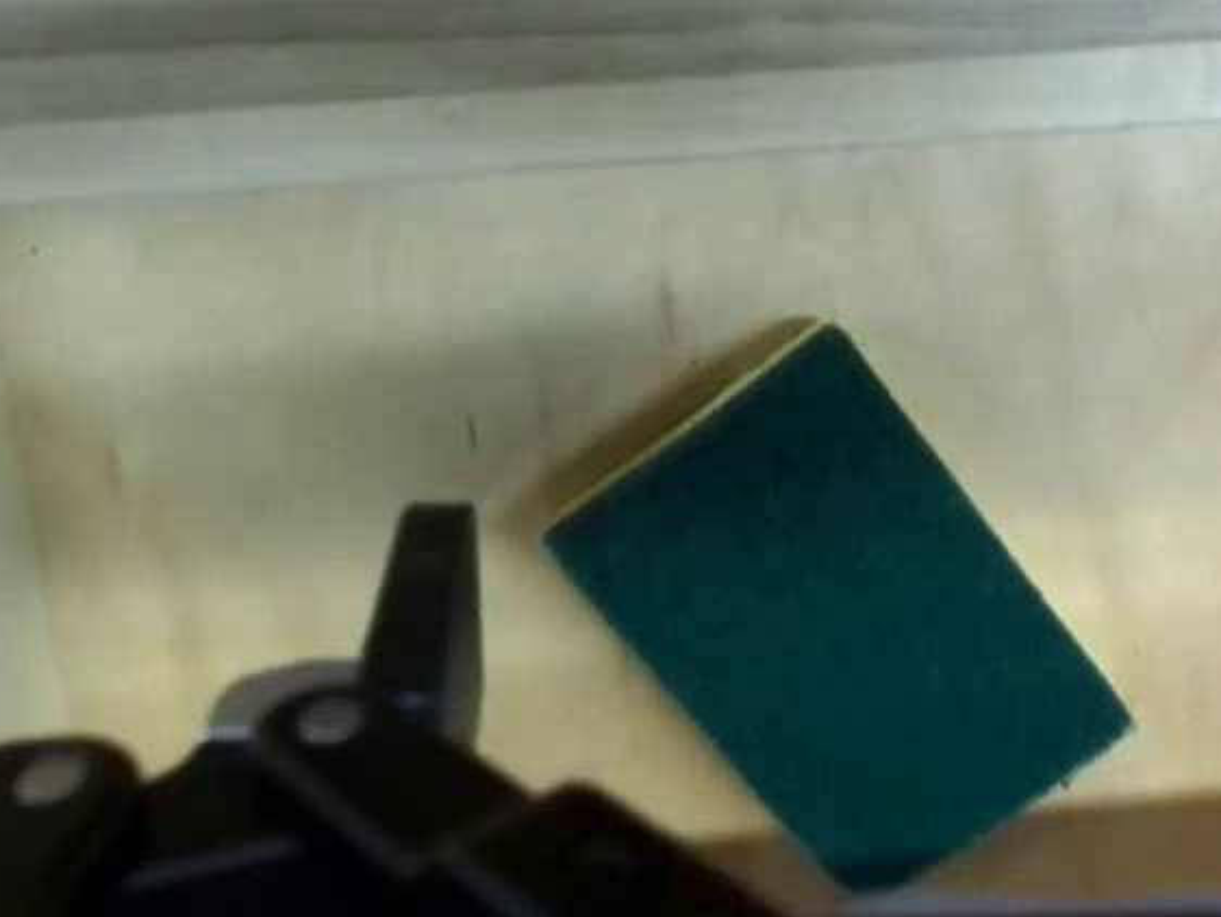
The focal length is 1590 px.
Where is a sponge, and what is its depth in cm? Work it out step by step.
Location: (841, 616)
Endpoints: (662, 397), (990, 831)
Size in the image = √((990 − 662)² + (831 − 397)²) = 544 px
Physical size ≈ 11.1 cm
Distance = focal length × physical size ÷ size in the image = 1590 × 11.1 ÷ 544 = 32.4 cm
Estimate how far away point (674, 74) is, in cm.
18.7
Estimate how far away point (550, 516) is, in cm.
31.5
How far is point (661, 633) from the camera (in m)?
0.303
